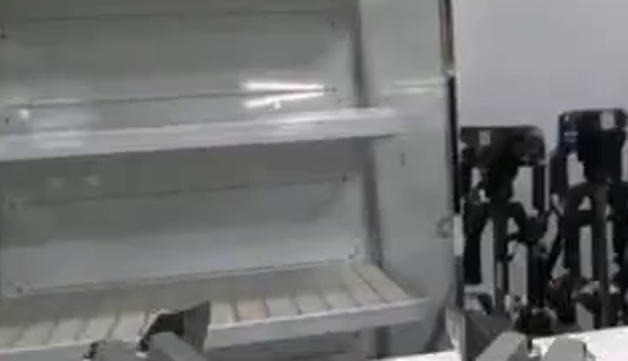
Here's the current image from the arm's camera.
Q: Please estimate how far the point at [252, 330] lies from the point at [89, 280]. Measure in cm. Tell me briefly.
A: roughly 50 centimeters
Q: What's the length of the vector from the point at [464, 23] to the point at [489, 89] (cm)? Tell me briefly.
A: About 21 centimeters apart.
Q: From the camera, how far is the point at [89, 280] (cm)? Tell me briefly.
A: 136 centimeters or so.
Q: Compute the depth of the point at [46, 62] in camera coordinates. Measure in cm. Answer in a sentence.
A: It's roughly 133 centimeters from the lens.
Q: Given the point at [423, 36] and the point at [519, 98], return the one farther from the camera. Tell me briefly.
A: Probably the point at [519, 98].
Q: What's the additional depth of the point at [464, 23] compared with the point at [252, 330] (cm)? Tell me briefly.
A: Something like 66 centimeters.
